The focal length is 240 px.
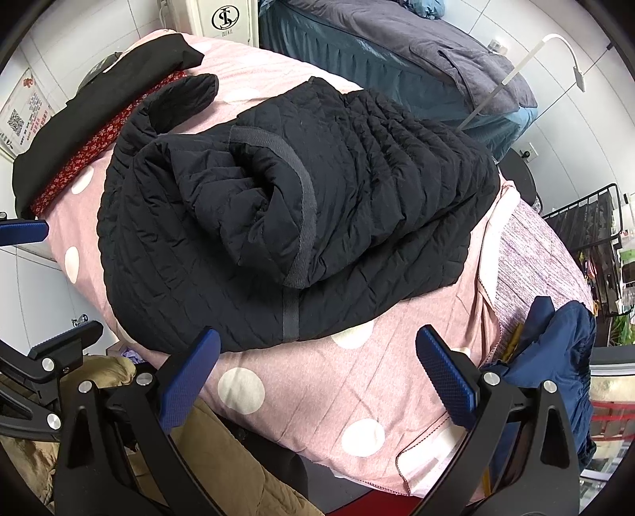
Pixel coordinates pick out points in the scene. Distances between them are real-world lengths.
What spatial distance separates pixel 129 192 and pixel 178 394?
0.19 m

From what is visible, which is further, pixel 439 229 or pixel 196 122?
pixel 196 122

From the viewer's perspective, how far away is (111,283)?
22.6 centimetres

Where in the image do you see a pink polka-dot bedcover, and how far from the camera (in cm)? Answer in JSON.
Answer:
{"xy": [357, 381], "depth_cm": 30.9}

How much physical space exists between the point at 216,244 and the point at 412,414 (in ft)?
1.18

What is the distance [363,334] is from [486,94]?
78.0 centimetres

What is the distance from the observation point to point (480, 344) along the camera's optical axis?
324mm

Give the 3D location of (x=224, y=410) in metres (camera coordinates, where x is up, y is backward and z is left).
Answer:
(-0.213, -0.274, 0.127)

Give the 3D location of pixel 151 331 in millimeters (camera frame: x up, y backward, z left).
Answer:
(-78, -208, 174)

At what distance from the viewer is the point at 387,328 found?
336mm

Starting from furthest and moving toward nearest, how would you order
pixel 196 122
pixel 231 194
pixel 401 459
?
pixel 196 122 > pixel 401 459 > pixel 231 194

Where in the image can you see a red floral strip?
(101, 140)

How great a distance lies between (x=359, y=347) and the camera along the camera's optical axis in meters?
0.32

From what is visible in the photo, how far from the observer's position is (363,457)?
0.28 meters

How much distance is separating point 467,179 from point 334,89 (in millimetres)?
344

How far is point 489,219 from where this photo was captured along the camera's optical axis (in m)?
0.39

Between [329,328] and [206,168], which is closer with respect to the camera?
[206,168]

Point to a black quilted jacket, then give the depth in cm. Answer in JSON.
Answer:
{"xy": [294, 206], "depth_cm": 13.2}

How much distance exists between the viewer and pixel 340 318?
0.762 feet

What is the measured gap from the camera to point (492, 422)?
0.141 ft

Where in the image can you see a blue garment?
(556, 349)
